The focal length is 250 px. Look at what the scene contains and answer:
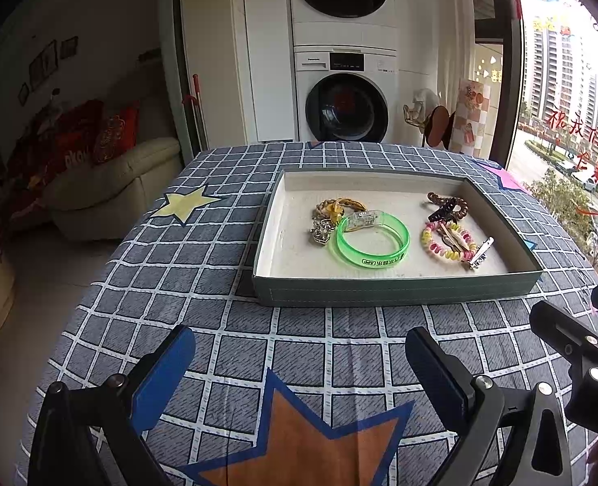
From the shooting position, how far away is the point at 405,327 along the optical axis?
0.597 feet

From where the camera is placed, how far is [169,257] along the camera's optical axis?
265 millimetres

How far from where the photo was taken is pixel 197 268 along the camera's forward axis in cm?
24.8

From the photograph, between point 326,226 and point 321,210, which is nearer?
point 326,226

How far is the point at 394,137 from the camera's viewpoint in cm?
139.9

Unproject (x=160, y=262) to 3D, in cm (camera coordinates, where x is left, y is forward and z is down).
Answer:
(16.1, 26.0, 2.1)

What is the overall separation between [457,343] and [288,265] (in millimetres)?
171

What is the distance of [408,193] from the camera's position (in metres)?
0.345

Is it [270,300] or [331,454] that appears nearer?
[331,454]

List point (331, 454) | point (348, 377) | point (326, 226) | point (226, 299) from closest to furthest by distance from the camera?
point (331, 454) → point (348, 377) → point (226, 299) → point (326, 226)

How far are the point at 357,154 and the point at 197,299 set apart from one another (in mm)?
418

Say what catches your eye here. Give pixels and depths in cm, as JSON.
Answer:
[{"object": "table", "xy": [198, 262], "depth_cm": 25.6}, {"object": "stacked white washing machine", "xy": [345, 95], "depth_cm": 119.0}]

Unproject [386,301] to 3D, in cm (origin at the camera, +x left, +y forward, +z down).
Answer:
(-7.1, 19.3, 4.7)

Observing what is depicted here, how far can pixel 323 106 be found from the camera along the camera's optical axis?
1280 millimetres

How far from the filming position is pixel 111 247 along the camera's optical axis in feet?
3.869

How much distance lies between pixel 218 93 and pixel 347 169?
101.3 cm

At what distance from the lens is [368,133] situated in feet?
4.105

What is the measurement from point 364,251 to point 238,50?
1247 millimetres
